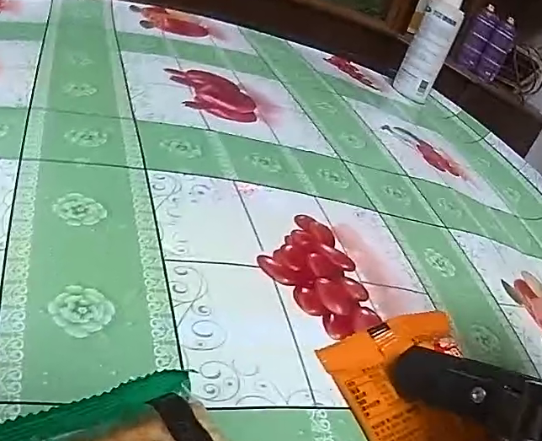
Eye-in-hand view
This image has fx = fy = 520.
Now determine: the point at (182, 87) or the point at (367, 270), which is farther from the camera? Tell me briefly. Farther: the point at (182, 87)
how far away is the point at (125, 296) from the point at (534, 337)
Tell me briefly. It's about 24.5 cm.
Find the difference in distance from the camera, the point at (369, 111) versus the point at (263, 387). Tell me briefly. That's about 31.6 cm.
